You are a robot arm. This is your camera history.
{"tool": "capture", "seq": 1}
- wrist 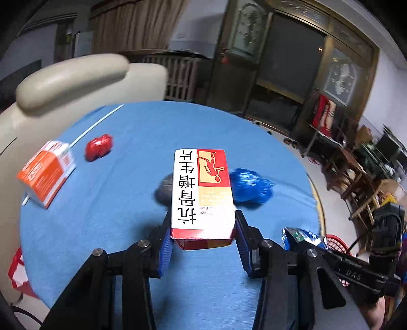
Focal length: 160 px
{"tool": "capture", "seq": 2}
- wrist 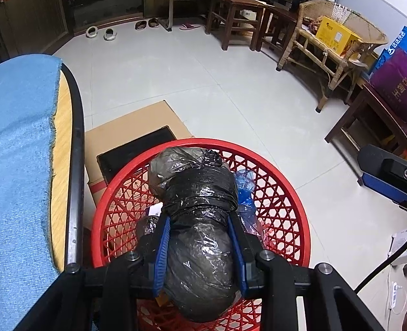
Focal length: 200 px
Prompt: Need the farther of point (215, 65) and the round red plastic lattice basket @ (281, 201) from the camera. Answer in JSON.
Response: {"estimate": "point (215, 65)"}

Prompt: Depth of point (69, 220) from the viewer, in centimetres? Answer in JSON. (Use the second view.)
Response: {"estimate_cm": 13.4}

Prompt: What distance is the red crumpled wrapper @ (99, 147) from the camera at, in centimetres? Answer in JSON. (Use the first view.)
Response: {"estimate_cm": 30.7}

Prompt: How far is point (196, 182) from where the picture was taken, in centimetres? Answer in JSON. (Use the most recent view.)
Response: {"estimate_cm": 11.4}

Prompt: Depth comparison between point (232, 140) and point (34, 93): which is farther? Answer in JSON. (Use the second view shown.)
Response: {"estimate": "point (232, 140)"}

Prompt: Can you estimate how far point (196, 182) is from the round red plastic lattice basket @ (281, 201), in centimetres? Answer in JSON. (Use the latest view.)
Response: {"estimate_cm": 17.5}

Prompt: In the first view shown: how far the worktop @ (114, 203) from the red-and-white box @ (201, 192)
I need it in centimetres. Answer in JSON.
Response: {"estimate_cm": 21.7}

